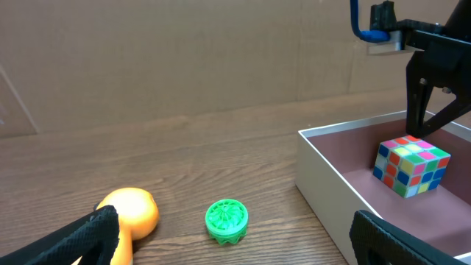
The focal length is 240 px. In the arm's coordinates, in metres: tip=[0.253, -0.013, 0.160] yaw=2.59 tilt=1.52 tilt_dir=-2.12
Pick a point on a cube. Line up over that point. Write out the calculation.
Cube: at (411, 163)
Going straight down, the gripper lands: below the image
Error right in the image ≈ 0.208 m
Error up in the image ≈ 0.170 m
Image right, in the arm's axes = (cos(yaw), sin(yaw)) = (cos(2.59), sin(2.59)) = (-0.852, 0.524)
Image up, in the arm's axes = (-sin(yaw), cos(yaw)) = (-0.524, -0.852)
Move = error right * image right + error up * image up = 0.208 * (-0.852, 0.524) + 0.170 * (-0.524, -0.852) = (-0.266, -0.036) m
New position = tip + move = (0.253, -0.013) + (-0.266, -0.036) = (-0.013, -0.049) m
Distance to move = sqrt((-0.266)^2 + (-0.036)^2) = 0.268 m
Already lined up (within 0.02 m)? 0.268 >= 0.02, so no
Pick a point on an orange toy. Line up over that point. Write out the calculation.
Orange toy: at (131, 199)
Going straight down, the gripper lands: below the image
Error right in the image ≈ -0.128 m
Error up in the image ≈ 0.134 m
Image right, in the arm's axes = (cos(yaw), sin(yaw)) = (cos(2.59), sin(2.59)) = (-0.852, 0.524)
Image up, in the arm's axes = (-sin(yaw), cos(yaw)) = (-0.524, -0.852)
Move = error right * image right + error up * image up = -0.128 * (-0.852, 0.524) + 0.134 * (-0.524, -0.852) = (0.039, -0.181) m
New position = tip + move = (0.253, -0.013) + (0.039, -0.181) = (0.292, -0.194) m
Distance to move = sqrt(0.039^2 + (-0.181)^2) = 0.185 m
Already lined up (within 0.02 m)? 0.185 >= 0.02, so no
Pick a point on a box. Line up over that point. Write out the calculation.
Box: at (341, 188)
Going straight down, the gripper lands: below the image
Error right in the image ≈ 0.097 m
Error up in the image ≈ 0.110 m
Image right, in the arm's axes = (cos(yaw), sin(yaw)) = (cos(2.59), sin(2.59)) = (-0.852, 0.524)
Image up, in the arm's axes = (-sin(yaw), cos(yaw)) = (-0.524, -0.852)
Move = error right * image right + error up * image up = 0.097 * (-0.852, 0.524) + 0.110 * (-0.524, -0.852) = (-0.140, -0.043) m
New position = tip + move = (0.253, -0.013) + (-0.140, -0.043) = (0.113, -0.056) m
Distance to move = sqrt((-0.140)^2 + (-0.043)^2) = 0.146 m
Already lined up (within 0.02 m)? 0.146 >= 0.02, so no
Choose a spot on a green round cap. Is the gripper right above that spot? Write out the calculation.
Green round cap: at (226, 213)
Going straight down, the gripper lands: below the image
Error right in the image ≈ -0.022 m
Error up in the image ≈ 0.135 m
Image right, in the arm's axes = (cos(yaw), sin(yaw)) = (cos(2.59), sin(2.59)) = (-0.852, 0.524)
Image up, in the arm's axes = (-sin(yaw), cos(yaw)) = (-0.524, -0.852)
Move = error right * image right + error up * image up = -0.022 * (-0.852, 0.524) + 0.135 * (-0.524, -0.852) = (-0.052, -0.127) m
New position = tip + move = (0.253, -0.013) + (-0.052, -0.127) = (0.201, -0.140) m
Distance to move = sqrt((-0.052)^2 + (-0.127)^2) = 0.137 m
Lined up (within 0.02 m)? 0.137 >= 0.02, so no
